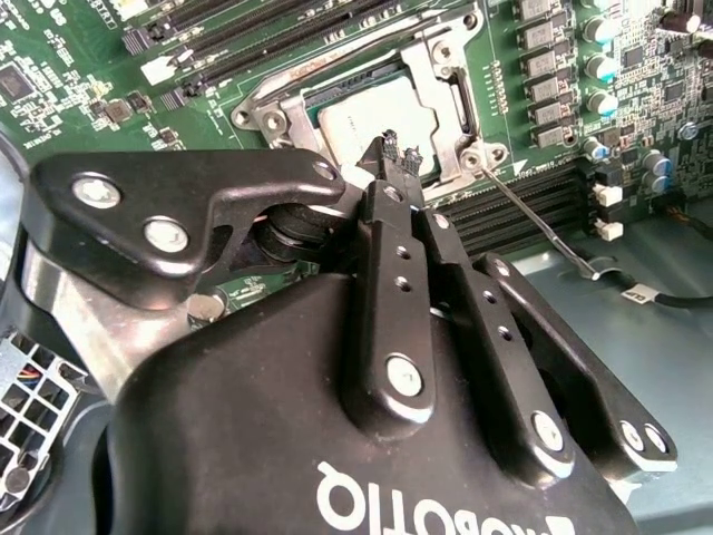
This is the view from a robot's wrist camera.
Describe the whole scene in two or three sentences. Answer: A black robotic gripper with several jointed fingers reaches over a green circuit board inside a grey case. Its fingertips are near a silver processor in a metal socket frame, with black memory slots on either side. A cable runs along the right side, and part of a white grille shows at the lower left.
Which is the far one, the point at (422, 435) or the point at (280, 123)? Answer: point at (280, 123)
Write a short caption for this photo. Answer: Robotic gripper over a computer motherboard
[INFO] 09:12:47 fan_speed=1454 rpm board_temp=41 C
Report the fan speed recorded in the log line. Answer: 1454 rpm
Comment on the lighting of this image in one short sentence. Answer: The scene is brightly lit, with the shiny metal processor looking washed out.
